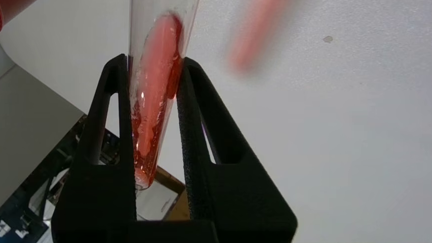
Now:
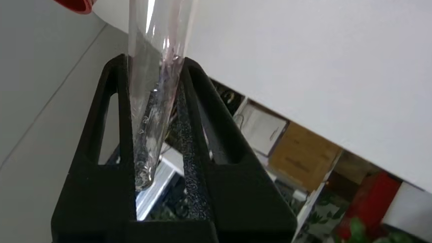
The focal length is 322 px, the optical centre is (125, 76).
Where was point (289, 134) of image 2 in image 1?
[178, 207]
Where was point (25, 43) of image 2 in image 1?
out of view
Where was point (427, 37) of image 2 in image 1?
[319, 111]
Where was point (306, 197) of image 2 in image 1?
out of view
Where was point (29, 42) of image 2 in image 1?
out of view
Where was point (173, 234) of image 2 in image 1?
on the gripper
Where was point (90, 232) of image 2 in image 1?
on the gripper
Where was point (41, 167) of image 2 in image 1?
out of view
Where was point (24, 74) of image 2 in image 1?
out of view
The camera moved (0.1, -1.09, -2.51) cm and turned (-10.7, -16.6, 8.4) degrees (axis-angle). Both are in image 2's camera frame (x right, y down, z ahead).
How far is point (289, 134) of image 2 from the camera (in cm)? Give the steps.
In image 1: (178, 207)
Lens distortion: small
With the camera's turn undone = (178, 207) rotated by (10.7, 16.6, -8.4) degrees = (291, 134)
Parallax in x = 291 − 289 = 2 px, too small to triangulate
Depth by eye ≈ 207.8 cm
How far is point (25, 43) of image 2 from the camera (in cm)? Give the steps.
In image 1: out of view, so can't triangulate
Depth by eye ≈ 48.7 cm
